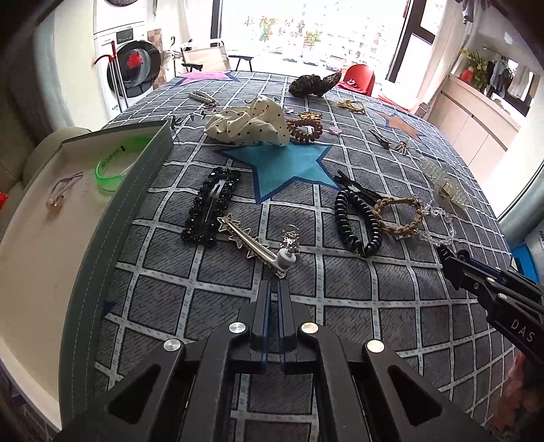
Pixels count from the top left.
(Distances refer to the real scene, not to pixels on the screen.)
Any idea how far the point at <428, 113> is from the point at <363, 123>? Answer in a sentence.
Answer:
They're about 194.6 cm apart.
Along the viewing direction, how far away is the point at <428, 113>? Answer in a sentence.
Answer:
The camera is 137.3 cm from the point at <428, 113>.
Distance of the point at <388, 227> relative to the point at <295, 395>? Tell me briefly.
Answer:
Looks like 15.0 cm.
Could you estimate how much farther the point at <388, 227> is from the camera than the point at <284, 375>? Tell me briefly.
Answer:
Something like 6.3 cm.
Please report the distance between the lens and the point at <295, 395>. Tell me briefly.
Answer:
Estimated at 9.5 cm.
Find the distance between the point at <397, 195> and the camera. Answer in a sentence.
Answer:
The camera is 20.4 cm from the point at <397, 195>.
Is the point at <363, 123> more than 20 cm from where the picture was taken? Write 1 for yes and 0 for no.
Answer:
1
